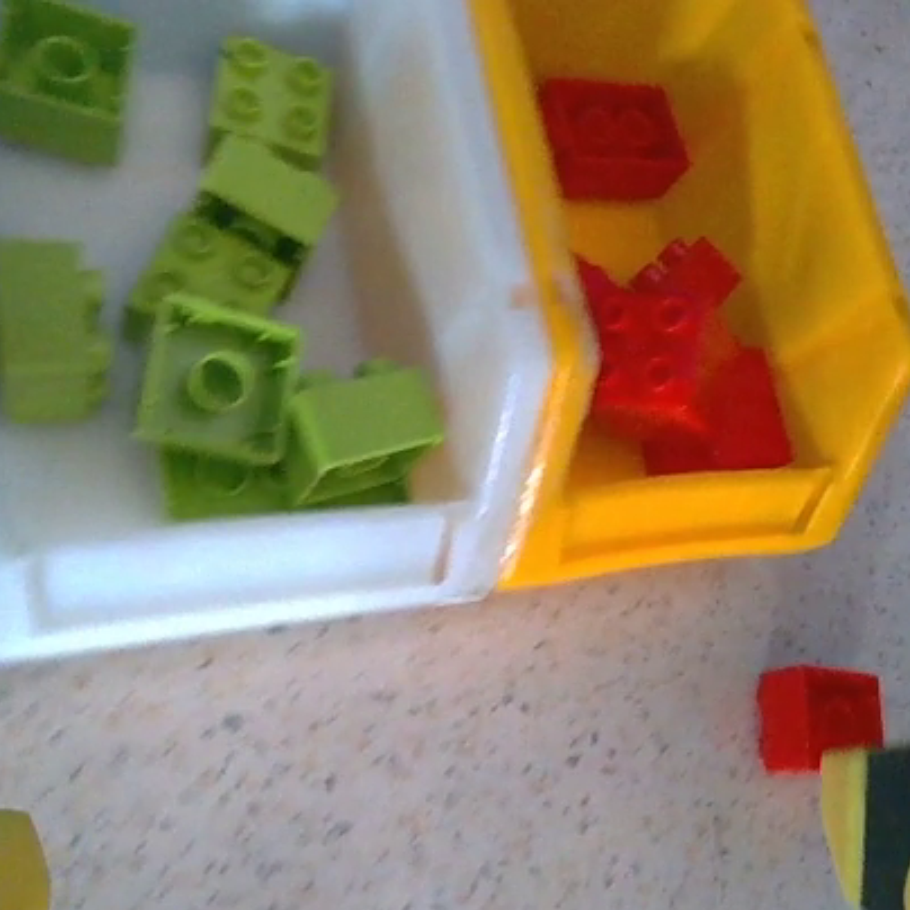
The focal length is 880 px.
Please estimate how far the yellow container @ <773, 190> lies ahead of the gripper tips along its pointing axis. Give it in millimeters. Ignoring sideways offset, the yellow container @ <773, 190> is ahead of the fingertips along the tool axis by 225 mm.
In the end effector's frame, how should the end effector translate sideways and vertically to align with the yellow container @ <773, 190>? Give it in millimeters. The in-plane displacement from the gripper axis to the yellow container @ <773, 190> amounts to 91 mm to the right and 46 mm up.
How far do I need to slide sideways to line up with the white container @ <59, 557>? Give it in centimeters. The side offset from the fingertips to the white container @ <59, 557> works out to 8.1 cm to the left.
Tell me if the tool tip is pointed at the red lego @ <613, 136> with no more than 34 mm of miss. no
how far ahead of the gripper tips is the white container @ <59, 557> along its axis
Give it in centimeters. In the pointing direction, the distance still to close between the jaws and the white container @ <59, 557> is 8.1 cm.
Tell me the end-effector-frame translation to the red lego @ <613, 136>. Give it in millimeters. Using the gripper's own axes, the move from the fingertips to the red lego @ <613, 136> is 45 mm to the right, 60 mm up and 254 mm forward.
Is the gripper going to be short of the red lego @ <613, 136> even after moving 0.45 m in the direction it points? no
